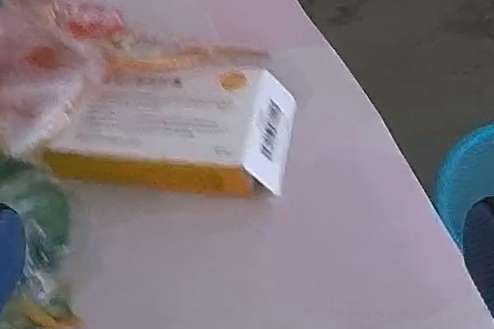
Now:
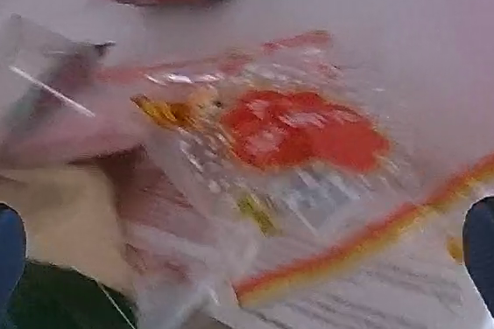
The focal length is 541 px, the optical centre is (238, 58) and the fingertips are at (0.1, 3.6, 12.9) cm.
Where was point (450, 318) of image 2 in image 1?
[231, 117]
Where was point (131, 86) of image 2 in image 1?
out of view
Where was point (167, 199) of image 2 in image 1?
[17, 72]
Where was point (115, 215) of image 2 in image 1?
out of view
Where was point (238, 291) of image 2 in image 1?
[74, 119]
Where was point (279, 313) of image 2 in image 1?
[106, 131]
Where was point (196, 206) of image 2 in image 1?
[42, 63]
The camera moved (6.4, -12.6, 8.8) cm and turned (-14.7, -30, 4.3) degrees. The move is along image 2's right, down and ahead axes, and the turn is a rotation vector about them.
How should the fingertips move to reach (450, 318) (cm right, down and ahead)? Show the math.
Match in image 1: (231, 117)
Lens distortion: too large to triangulate
Depth ~ 14.8 cm
Right of the camera ~ 6.7 cm
Down from the camera ~ 8.3 cm
From the fingertips = (right, down, depth) - fingertips = (6.7, 8.3, 14.8) - (0.1, 3.6, 12.9) = (6.6, 4.7, 1.9) cm
Between the fingers? no
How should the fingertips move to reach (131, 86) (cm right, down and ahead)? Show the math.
Match in image 1: out of view, so can't triangulate
Depth ~ 24.9 cm
Right of the camera = (x - centre x) * depth / focal length = (131 - 238) * 24.9 / 541 = -4.9 cm
Down from the camera = (y - centre y) * depth / focal length = (86 - 58) * 24.9 / 541 = 1.3 cm
From the fingertips = (right, down, depth) - fingertips = (-4.9, 1.3, 24.9) - (0.1, 3.6, 12.9) = (-5.0, -2.3, 12.0) cm
Between the fingers? no
